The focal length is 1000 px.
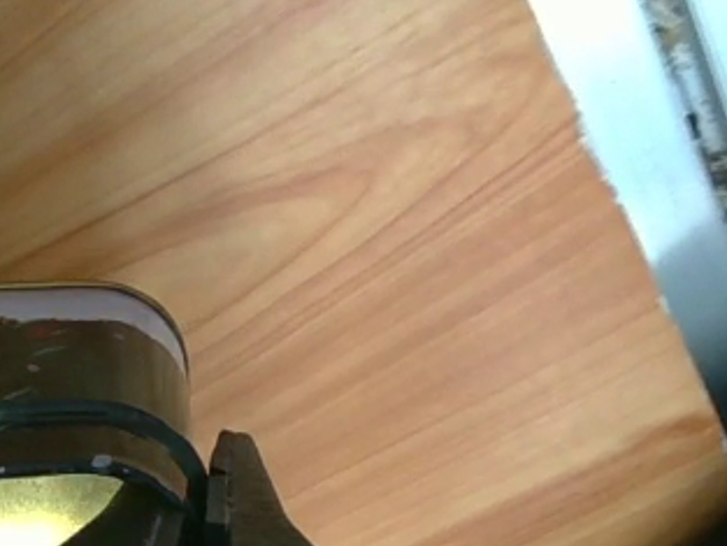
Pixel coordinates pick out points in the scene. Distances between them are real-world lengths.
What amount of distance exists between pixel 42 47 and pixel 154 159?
28mm

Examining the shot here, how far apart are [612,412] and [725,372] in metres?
0.05

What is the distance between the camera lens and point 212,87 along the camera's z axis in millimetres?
170

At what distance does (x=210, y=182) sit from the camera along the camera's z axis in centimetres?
18.1

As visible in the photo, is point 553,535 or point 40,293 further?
point 553,535

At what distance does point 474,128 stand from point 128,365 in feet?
0.27

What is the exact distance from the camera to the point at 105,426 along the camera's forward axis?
12.5 centimetres

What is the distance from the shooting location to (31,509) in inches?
5.77

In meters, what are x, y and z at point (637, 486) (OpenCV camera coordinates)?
(0.069, 0.055, 0.262)

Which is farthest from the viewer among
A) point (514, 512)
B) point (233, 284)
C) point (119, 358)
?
point (514, 512)

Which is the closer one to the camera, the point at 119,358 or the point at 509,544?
the point at 119,358

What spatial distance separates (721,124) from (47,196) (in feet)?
0.48

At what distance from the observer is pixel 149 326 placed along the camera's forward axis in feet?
0.50

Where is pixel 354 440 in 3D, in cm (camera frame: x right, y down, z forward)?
(-0.3, 3.8, 22.8)

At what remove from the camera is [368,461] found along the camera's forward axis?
233mm

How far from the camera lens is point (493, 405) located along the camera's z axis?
9.12 inches

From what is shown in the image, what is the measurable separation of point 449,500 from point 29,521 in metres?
0.12

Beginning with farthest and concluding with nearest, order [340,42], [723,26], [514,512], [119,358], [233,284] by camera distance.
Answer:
[514,512] > [723,26] > [233,284] > [340,42] > [119,358]

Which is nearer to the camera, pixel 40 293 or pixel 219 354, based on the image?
pixel 40 293

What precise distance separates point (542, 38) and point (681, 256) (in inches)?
3.36

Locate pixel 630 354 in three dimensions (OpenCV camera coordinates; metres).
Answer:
(0.059, 0.019, 0.233)

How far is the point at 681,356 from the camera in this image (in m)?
0.24

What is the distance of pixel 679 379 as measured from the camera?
0.793ft
